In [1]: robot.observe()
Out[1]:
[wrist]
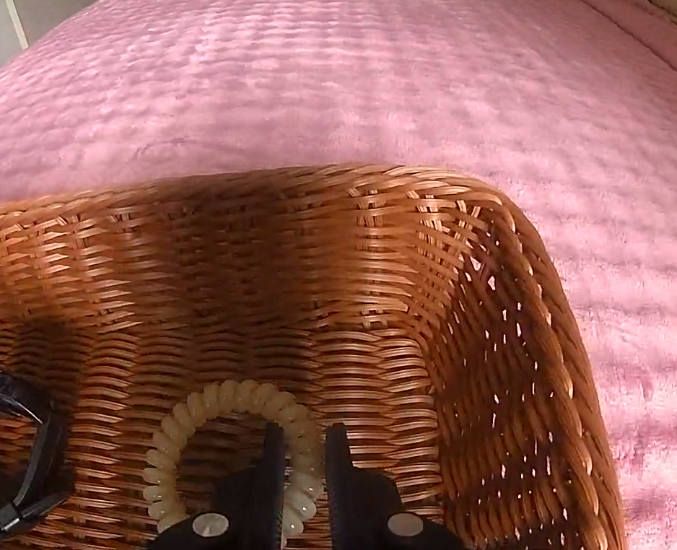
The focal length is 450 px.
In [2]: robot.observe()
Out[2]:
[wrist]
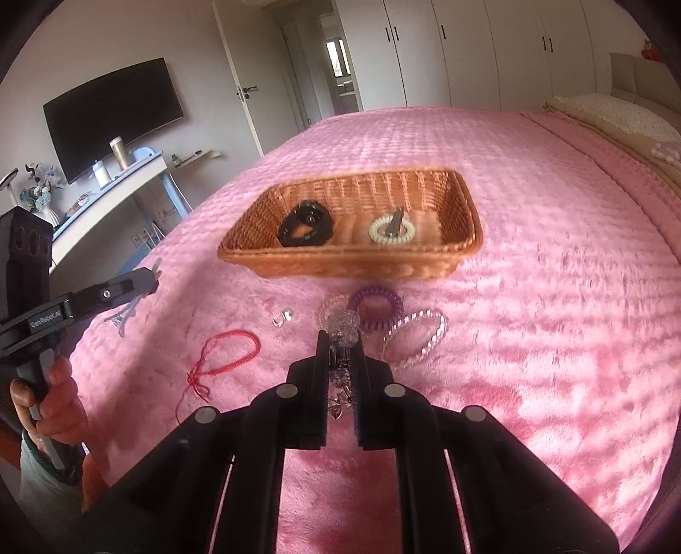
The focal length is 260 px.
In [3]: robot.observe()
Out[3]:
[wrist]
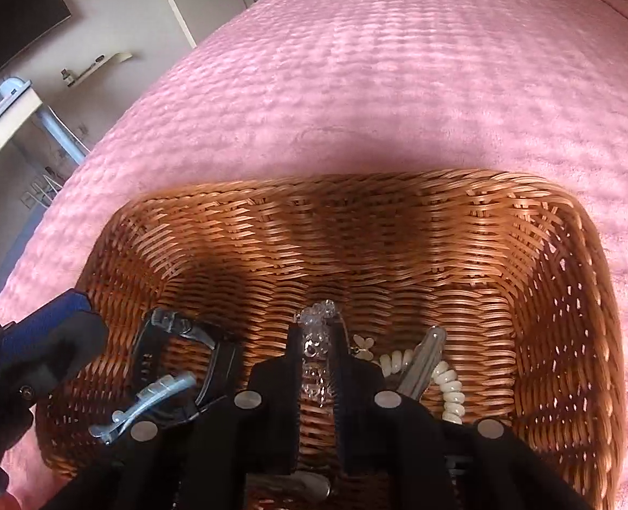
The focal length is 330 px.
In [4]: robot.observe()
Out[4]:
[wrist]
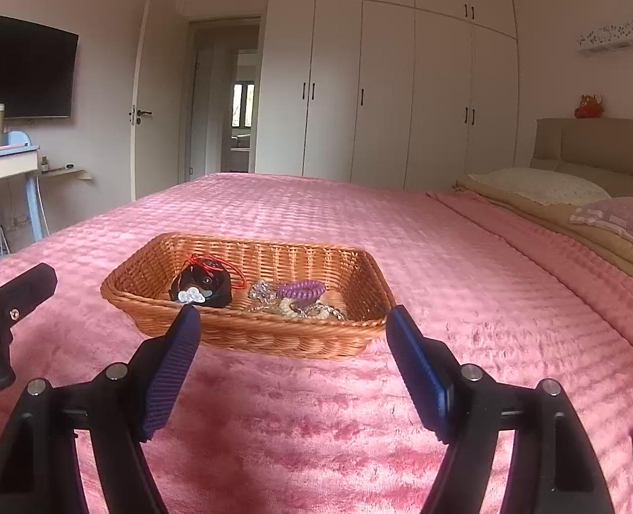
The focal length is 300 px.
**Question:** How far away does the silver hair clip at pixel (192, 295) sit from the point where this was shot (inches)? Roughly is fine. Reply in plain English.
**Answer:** Roughly 11 inches.

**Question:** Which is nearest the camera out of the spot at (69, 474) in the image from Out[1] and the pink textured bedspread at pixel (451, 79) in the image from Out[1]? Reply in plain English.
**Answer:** The spot at (69, 474) in the image from Out[1] is nearer the lens.

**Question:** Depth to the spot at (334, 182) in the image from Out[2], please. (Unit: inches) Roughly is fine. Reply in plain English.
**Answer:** Looks like 15 inches.

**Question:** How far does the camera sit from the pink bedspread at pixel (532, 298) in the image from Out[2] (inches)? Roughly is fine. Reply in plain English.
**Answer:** Roughly 8 inches from the viewpoint.

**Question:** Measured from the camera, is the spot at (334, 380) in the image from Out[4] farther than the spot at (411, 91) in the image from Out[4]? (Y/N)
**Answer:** N.

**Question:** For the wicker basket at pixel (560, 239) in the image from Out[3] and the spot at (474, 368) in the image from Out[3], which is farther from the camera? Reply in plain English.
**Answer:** The spot at (474, 368) in the image from Out[3] is the more distant one.

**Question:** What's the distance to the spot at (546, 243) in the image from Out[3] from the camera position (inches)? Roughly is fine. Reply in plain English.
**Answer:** About 5 inches.

